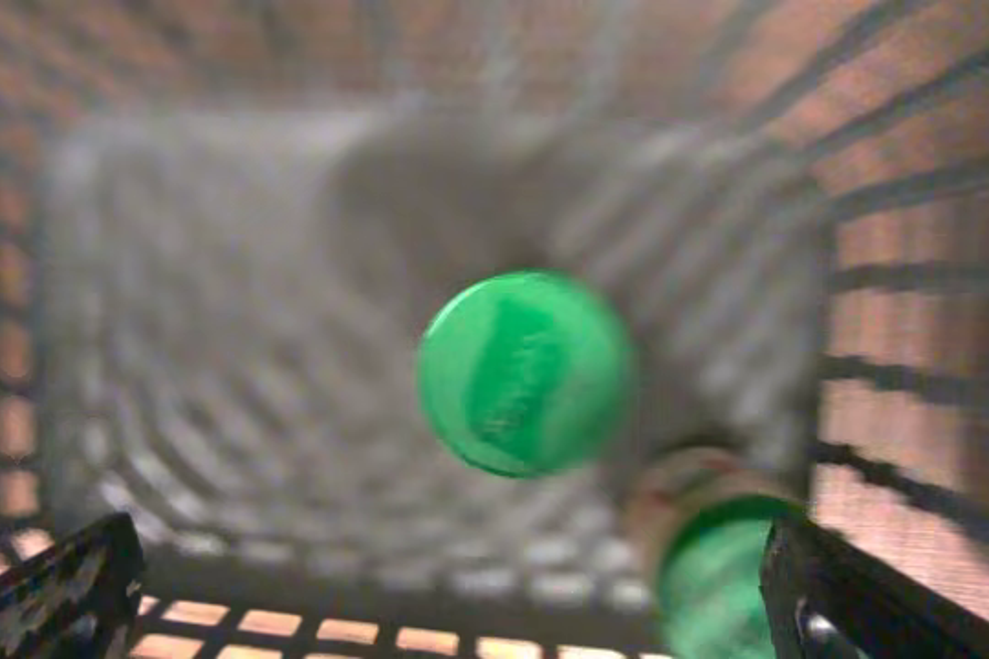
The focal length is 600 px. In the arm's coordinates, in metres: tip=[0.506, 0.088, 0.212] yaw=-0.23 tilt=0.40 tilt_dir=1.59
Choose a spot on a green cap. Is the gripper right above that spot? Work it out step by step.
Green cap: pixel (524, 359)
Spot straight below the gripper: (492, 421)
Offset right in the picture ≈ 0.010 m
Offset up in the picture ≈ 0.020 m
Picture right, in the arm's axes = (cos(yaw), sin(yaw)) = (cos(-0.23), sin(-0.23)) = (0.974, -0.228)
Picture up, in the arm's axes = (-sin(yaw), cos(yaw)) = (0.228, 0.974)
Move = offset right · picture right + offset up · picture up = 0.010 · (0.974, -0.228) + 0.020 · (0.228, 0.974) = (0.014, 0.017) m
Target = tip + move = (0.506, 0.088) + (0.014, 0.017) = (0.520, 0.105) m
Length of the move = √(0.014² + 0.017²) = 0.022 m
Lined up (within 0.02 m)? 0.022 ≥ 0.02, so no
